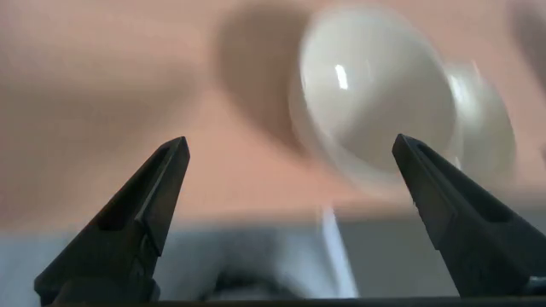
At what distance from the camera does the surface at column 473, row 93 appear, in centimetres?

34.1

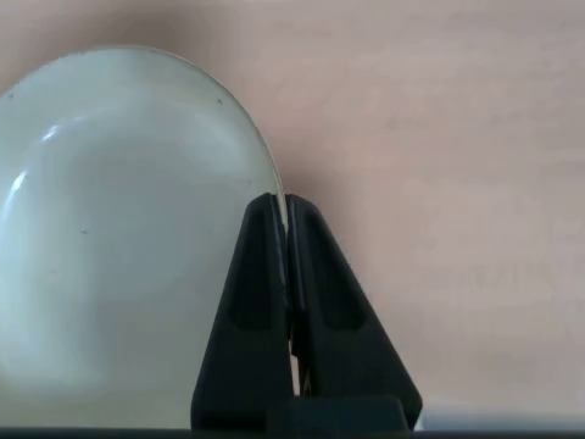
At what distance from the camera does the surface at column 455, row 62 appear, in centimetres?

19.5

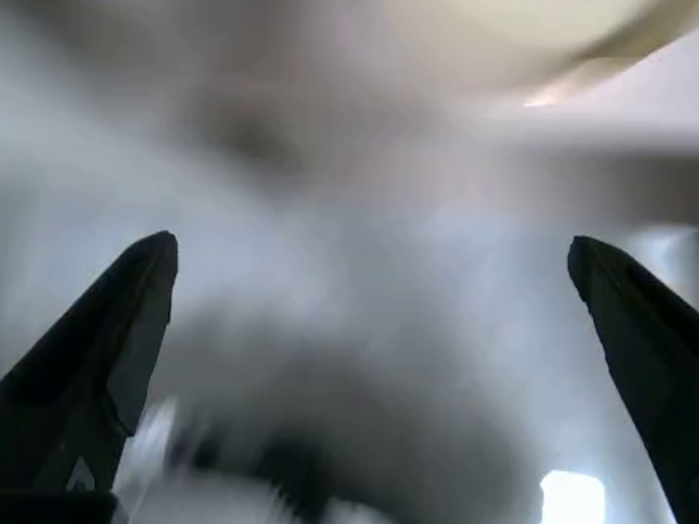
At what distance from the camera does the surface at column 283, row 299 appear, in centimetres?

67.0

